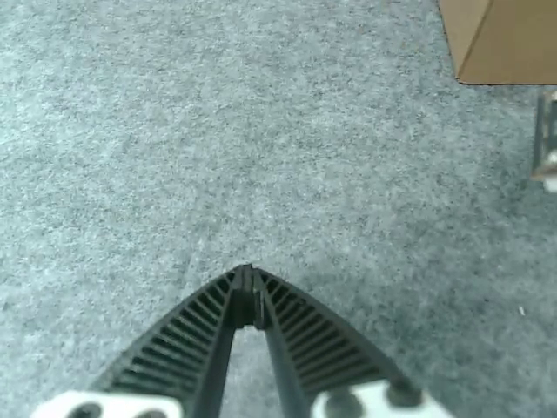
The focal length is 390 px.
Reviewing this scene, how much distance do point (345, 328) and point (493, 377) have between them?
10.4 centimetres

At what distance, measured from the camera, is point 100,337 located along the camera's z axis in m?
0.177

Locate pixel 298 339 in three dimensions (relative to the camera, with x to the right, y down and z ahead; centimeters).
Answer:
(0.5, 3.0, 9.2)

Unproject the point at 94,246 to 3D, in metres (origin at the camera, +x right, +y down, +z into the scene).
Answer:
(-0.093, 0.019, 0.200)

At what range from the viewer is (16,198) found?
0.712 feet

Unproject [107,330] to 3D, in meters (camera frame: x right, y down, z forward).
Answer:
(-0.077, 0.055, 0.179)

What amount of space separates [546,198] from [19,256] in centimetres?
26.6

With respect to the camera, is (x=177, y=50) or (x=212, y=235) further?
(x=177, y=50)

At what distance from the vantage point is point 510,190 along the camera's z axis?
0.652 ft

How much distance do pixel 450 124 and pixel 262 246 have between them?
4.97 inches

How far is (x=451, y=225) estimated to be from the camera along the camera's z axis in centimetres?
19.1

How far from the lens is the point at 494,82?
0.231 metres

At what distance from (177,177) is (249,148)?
0.043 m

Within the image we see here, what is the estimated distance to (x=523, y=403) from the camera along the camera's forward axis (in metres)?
0.154

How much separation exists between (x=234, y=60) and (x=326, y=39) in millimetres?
63

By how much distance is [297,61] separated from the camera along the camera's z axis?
253mm

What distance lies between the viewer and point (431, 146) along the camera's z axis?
0.215m

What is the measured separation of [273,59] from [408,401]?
226 millimetres

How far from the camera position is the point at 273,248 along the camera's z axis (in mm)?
192

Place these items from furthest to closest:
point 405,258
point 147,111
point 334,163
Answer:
point 147,111, point 334,163, point 405,258

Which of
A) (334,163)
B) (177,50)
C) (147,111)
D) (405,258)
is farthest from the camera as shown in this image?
(177,50)

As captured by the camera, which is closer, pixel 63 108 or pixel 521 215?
pixel 521 215

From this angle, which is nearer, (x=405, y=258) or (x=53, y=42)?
(x=405, y=258)
